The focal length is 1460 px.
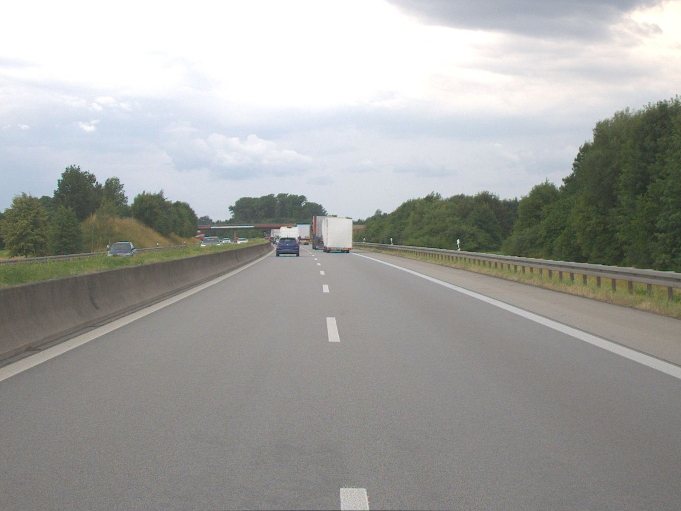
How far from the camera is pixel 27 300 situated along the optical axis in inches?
748

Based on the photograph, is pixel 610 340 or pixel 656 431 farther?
pixel 610 340

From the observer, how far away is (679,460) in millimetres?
9797

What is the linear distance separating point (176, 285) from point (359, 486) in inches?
1077

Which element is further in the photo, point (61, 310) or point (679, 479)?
point (61, 310)

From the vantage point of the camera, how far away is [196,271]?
139ft

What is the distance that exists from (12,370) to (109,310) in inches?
355

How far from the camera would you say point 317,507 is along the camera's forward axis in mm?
8130

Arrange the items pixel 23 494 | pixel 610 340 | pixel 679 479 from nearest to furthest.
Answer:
pixel 23 494, pixel 679 479, pixel 610 340

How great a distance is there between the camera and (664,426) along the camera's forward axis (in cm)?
1172

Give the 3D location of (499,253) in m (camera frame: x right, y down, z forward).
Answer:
(6.60, -0.10, 60.81)

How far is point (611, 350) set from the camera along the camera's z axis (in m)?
18.9

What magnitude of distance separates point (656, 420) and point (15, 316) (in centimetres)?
913

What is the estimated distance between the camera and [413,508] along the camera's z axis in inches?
323

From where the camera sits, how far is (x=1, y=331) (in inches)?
683

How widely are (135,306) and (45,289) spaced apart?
24.9 feet

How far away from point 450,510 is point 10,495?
8.38 feet

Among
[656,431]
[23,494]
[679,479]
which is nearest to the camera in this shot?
[23,494]

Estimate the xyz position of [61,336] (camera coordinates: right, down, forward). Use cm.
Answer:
(-385, 111, 2007)

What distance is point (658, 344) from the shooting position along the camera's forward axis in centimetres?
1992

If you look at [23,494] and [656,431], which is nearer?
[23,494]

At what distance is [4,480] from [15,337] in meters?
9.00

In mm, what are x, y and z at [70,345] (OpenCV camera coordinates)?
(-3574, 1189, 19265)
